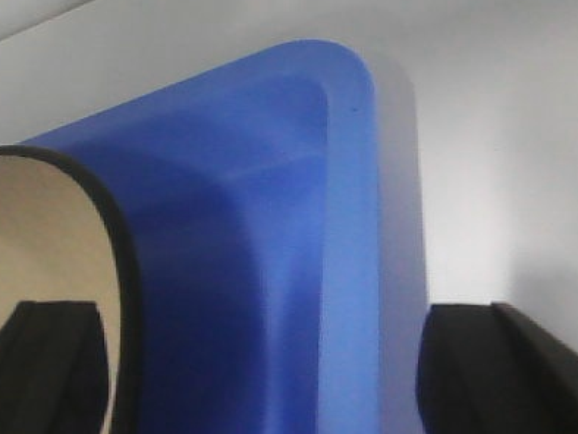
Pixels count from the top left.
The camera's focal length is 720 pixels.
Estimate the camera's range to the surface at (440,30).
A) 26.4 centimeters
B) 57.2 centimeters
A
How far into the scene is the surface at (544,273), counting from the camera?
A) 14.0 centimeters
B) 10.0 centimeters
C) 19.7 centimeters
C
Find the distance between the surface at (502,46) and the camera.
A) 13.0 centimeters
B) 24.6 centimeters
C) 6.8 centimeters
B
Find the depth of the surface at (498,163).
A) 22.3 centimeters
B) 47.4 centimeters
A
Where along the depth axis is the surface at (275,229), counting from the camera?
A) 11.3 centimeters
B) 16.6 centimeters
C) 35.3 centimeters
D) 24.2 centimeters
D
